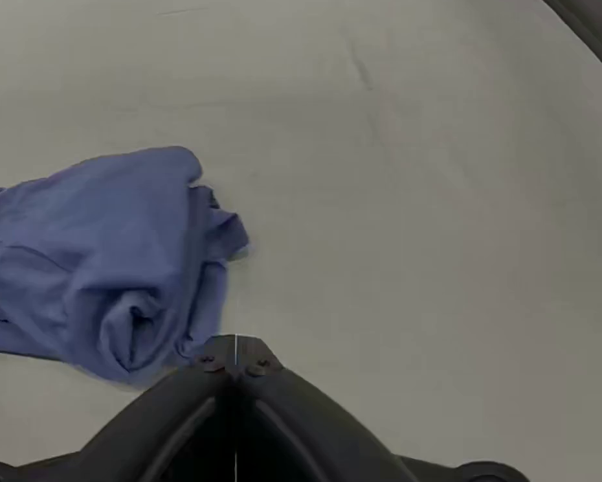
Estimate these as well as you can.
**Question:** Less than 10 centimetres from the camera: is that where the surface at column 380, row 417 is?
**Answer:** no

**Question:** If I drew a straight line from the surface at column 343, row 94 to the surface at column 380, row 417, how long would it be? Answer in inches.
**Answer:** Best guess: 11.9 inches.

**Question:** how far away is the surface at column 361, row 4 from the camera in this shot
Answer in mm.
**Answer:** The depth is 477 millimetres.

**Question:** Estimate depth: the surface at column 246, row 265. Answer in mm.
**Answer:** Looks like 269 millimetres.

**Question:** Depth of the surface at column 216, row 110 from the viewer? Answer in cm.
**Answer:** 34.7 centimetres, roughly.

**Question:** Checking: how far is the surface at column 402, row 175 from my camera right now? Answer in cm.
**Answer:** Looks like 31.9 centimetres.

